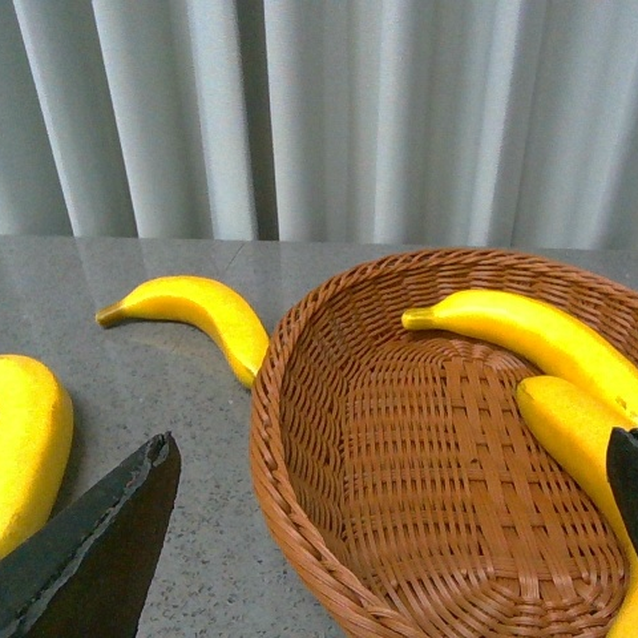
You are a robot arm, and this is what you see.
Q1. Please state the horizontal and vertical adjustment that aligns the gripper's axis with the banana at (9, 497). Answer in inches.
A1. Move 6.4 in left and 4.9 in down.

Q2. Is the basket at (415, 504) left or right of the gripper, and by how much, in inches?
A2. 1.3 in right, roughly.

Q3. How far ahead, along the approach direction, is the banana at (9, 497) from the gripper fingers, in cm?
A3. That'd be 9.7 cm.

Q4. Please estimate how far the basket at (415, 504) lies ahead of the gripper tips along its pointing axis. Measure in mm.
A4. Something like 116 mm.

